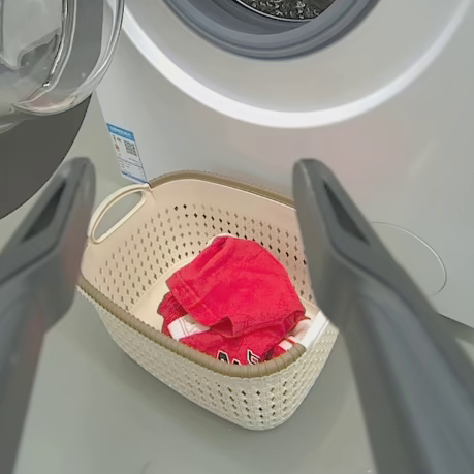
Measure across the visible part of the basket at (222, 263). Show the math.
True span ~ 23.6 cm
Opposite edges: (159, 379), (263, 191)
Apparent span = sqrt((263 - 159)**2 + (379 - 191)**2) = 215 px
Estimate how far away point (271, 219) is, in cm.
58.7
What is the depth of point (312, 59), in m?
0.509
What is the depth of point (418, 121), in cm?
45.0
